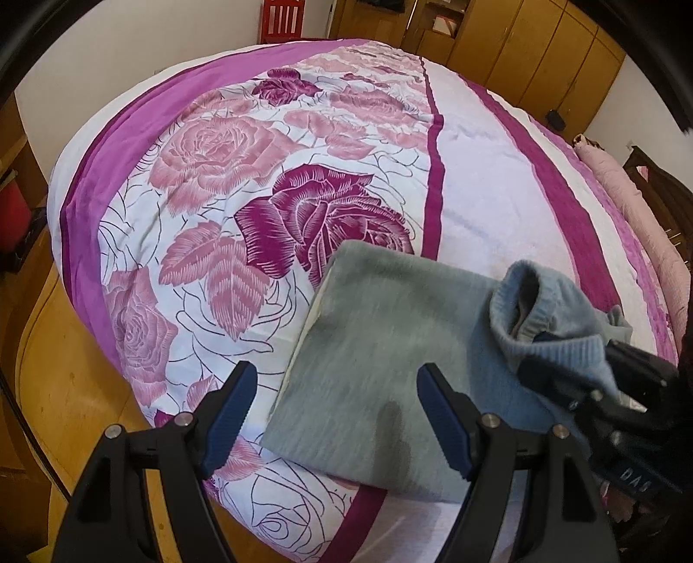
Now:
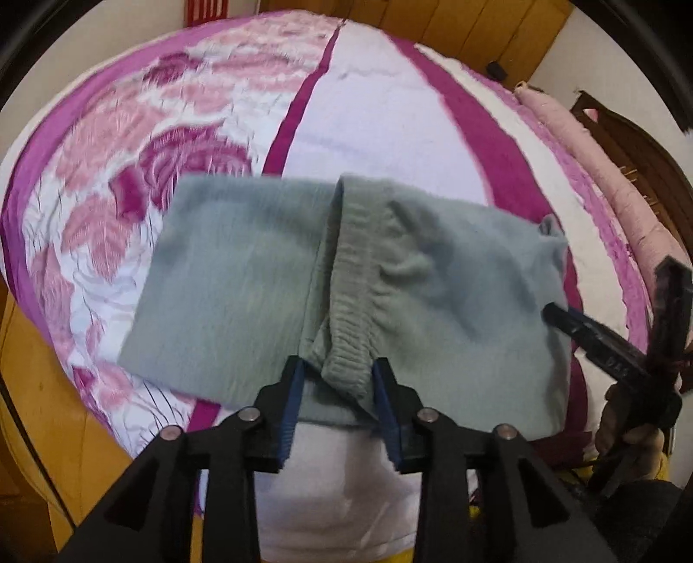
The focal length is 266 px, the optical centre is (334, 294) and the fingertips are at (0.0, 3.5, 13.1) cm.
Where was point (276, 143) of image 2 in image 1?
[428, 217]
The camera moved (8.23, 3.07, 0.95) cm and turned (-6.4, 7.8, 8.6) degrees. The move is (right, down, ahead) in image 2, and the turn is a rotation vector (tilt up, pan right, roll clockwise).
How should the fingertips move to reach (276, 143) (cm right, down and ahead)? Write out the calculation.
In image 1: (428, 217)
Lens distortion: too large to triangulate
Depth ≈ 18.4 cm
Right of the camera ≈ -4.6 cm
Down from the camera ≈ -12.2 cm
From the fingertips = (right, down, depth) - fingertips = (-4.6, -12.2, 18.4) - (0.0, 3.5, 13.1) = (-4.6, -15.7, 5.3) cm
Would closing now pinch that exact spot? no
